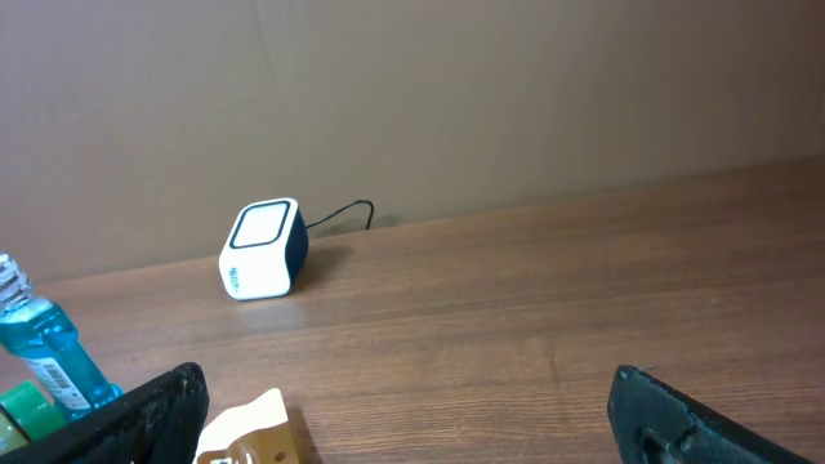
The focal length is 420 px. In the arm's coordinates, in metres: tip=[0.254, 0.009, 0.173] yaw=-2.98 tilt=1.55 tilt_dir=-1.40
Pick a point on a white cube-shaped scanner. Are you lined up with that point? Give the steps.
White cube-shaped scanner: at (262, 259)
Going straight down, the gripper lands: below the picture
Error right in the picture ≈ -0.208 m
Error up in the picture ≈ 0.365 m
Picture right, in the arm's axes = (cos(yaw), sin(yaw)) = (cos(-2.98), sin(-2.98)) = (-0.987, -0.161)
Picture up, in the arm's axes = (-sin(yaw), cos(yaw)) = (0.161, -0.987)
Move = error right × picture right + error up × picture up = -0.208 × (-0.987, -0.161) + 0.365 × (0.161, -0.987) = (0.264, -0.327) m
Goal = tip + move = (0.254, 0.009) + (0.264, -0.327) = (0.518, -0.318) m
Length of the move = √(0.264² + (-0.327)²) = 0.420 m
Lined up (within 0.02 m)? 0.420 ≥ 0.02, so no
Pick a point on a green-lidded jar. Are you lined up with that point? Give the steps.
Green-lidded jar: at (32, 419)
Going straight down, the gripper lands: below the picture
Error right in the picture ≈ -0.330 m
Error up in the picture ≈ 0.157 m
Picture right, in the arm's axes = (cos(yaw), sin(yaw)) = (cos(-2.98), sin(-2.98)) = (-0.987, -0.161)
Picture up, in the arm's axes = (-sin(yaw), cos(yaw)) = (0.161, -0.987)
Move = error right × picture right + error up × picture up = -0.330 × (-0.987, -0.161) + 0.157 × (0.161, -0.987) = (0.351, -0.102) m
Goal = tip + move = (0.254, 0.009) + (0.351, -0.102) = (0.605, -0.093) m
Length of the move = √(0.351² + (-0.102)²) = 0.366 m
Lined up (within 0.02 m)? 0.366 ≥ 0.02, so no
